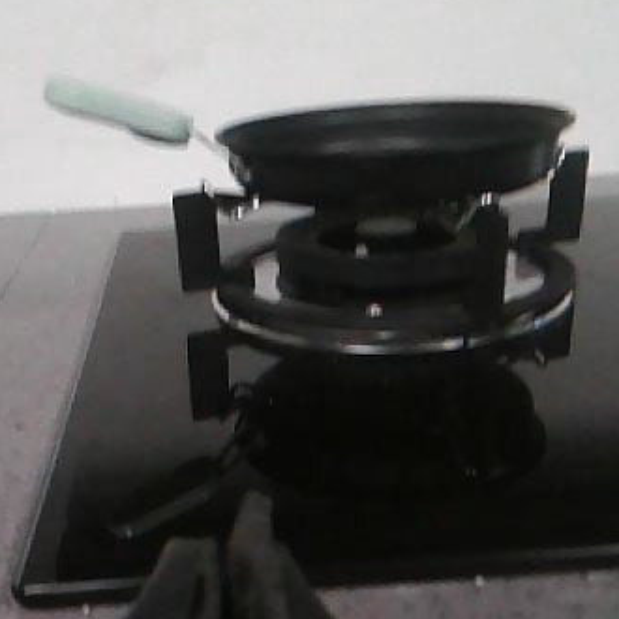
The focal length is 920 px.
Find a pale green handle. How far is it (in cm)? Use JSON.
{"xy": [156, 120], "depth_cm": 37.9}
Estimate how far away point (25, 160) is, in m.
0.699
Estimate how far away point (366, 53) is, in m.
0.681
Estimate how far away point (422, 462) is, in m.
0.307
